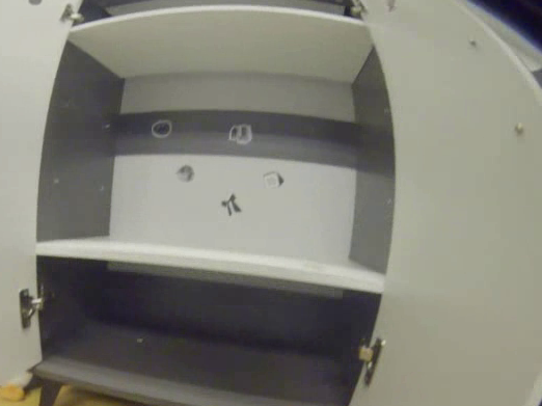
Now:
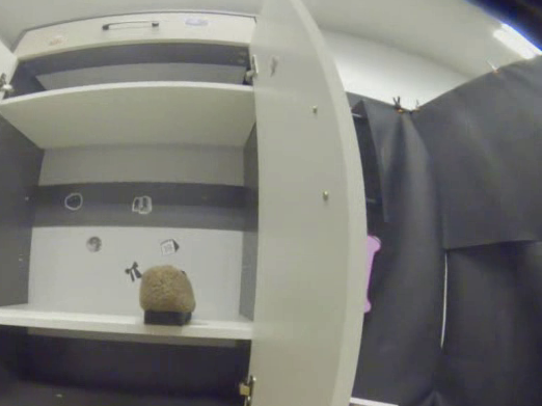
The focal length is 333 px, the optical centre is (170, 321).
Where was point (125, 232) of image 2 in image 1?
[221, 161]
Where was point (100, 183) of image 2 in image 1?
[192, 110]
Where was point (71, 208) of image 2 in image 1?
[158, 135]
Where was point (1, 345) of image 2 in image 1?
[77, 281]
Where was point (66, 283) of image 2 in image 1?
[154, 215]
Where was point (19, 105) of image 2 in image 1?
[92, 30]
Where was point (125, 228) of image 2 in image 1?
[221, 158]
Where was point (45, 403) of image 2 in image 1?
[123, 349]
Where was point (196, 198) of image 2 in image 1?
[303, 131]
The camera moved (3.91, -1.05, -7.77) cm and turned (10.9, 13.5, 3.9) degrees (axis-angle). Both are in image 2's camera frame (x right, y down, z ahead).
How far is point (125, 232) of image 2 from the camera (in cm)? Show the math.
Match in image 1: (221, 161)
Lens distortion: too large to triangulate
Estimated depth: about 72.7 cm
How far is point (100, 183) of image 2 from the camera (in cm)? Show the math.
Match in image 1: (192, 110)
Lens distortion: too large to triangulate
Estimated depth: about 71.1 cm
